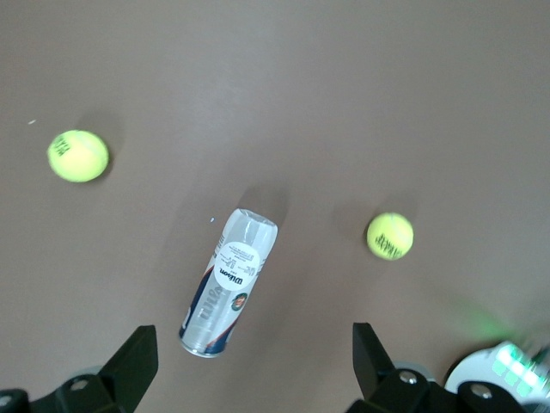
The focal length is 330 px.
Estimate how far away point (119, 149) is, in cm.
47.7
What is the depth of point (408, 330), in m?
0.590
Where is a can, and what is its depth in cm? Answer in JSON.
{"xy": [249, 234], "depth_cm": 45.7}
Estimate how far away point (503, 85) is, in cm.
52.9
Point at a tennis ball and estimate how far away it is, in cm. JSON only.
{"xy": [77, 154], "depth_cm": 41.9}
